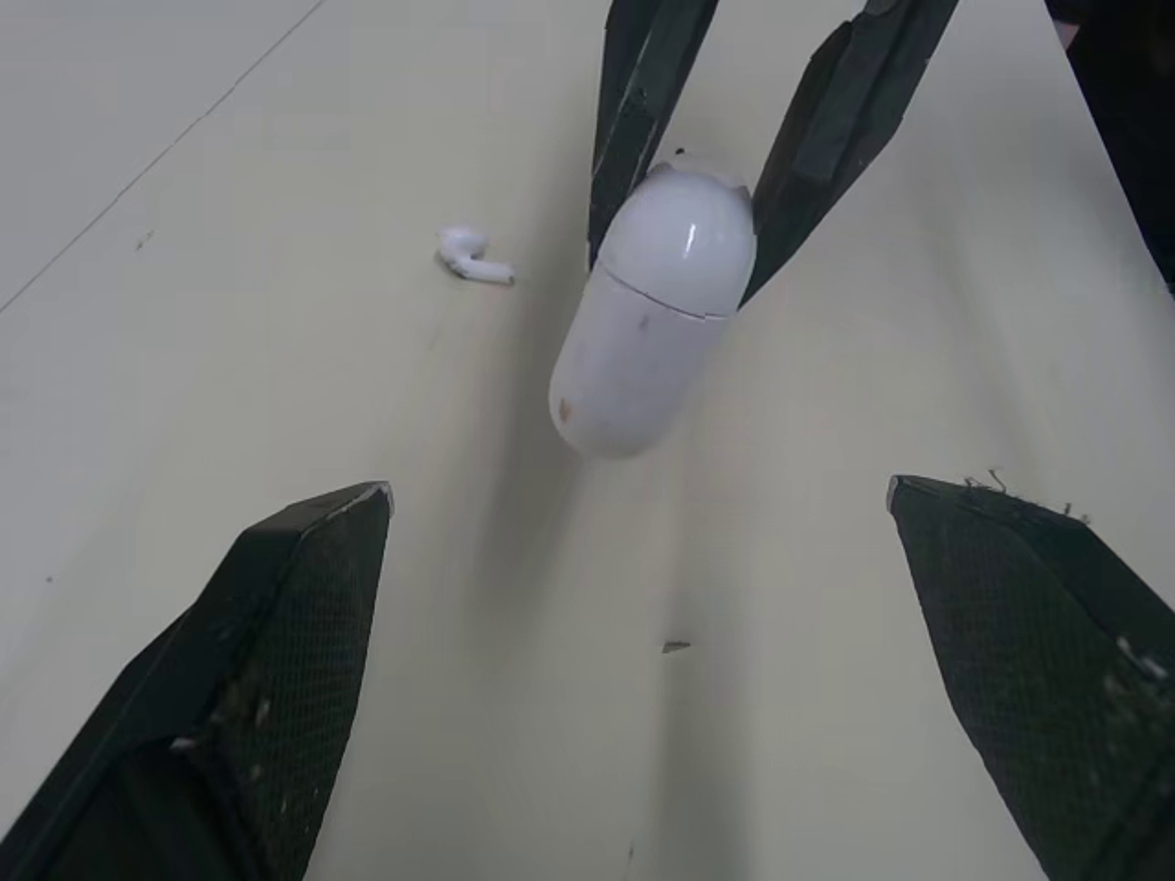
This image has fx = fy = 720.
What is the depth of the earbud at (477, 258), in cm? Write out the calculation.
Physical size ≈ 3.0 cm
Endpoints: (440, 242), (514, 274)
Size in the image = √((514 - 440)² + (274 - 242)²) = 81 px
Distance from the camera = focal length · physical size / size in the image = 720 · 3.0 / 81 = 26.7 cm
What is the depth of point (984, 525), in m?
0.079
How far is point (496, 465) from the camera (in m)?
0.207
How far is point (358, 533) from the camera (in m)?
0.088
